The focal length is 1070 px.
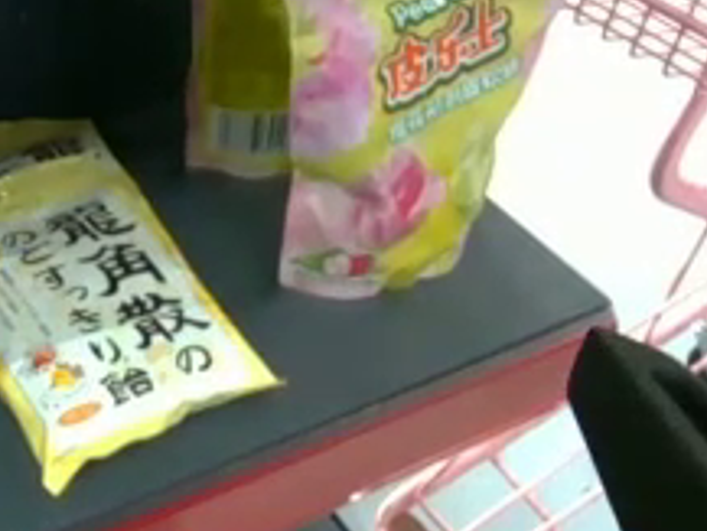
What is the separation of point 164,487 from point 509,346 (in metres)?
0.213

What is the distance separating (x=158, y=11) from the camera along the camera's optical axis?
0.685 m

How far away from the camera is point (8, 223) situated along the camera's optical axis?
1.845 ft

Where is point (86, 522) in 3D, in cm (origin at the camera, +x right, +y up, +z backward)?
(-11.9, -11.6, -46.5)

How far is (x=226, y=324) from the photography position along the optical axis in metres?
0.558

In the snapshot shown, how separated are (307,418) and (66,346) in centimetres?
12.5

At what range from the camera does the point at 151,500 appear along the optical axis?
484 mm

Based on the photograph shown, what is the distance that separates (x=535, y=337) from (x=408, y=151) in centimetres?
12.8

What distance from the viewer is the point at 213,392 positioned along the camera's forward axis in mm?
519

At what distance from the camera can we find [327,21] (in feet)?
1.697

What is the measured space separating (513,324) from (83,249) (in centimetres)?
23.7

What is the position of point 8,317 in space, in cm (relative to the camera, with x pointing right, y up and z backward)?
(-16.9, -2.4, -51.0)

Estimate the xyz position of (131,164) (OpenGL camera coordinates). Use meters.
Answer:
(-0.136, 0.062, -0.660)

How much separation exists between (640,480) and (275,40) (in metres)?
0.516

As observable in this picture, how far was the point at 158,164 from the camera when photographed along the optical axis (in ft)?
2.173

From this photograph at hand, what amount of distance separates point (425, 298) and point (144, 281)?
16.1cm

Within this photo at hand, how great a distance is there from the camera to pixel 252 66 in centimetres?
62.3

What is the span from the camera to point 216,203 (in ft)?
2.116
